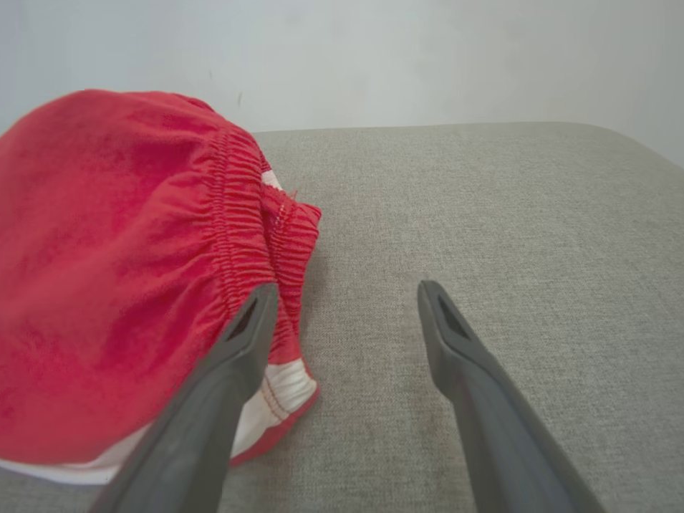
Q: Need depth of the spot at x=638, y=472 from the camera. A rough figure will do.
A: It's about 11 centimeters away.
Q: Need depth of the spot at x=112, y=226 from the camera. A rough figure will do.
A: It's about 13 centimeters away.
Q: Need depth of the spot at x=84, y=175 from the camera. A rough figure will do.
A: It's about 14 centimeters away.
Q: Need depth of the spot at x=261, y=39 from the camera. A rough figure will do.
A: It's about 52 centimeters away.
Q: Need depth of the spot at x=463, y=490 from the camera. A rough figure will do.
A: It's about 11 centimeters away.
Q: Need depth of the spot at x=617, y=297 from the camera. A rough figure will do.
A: It's about 17 centimeters away.
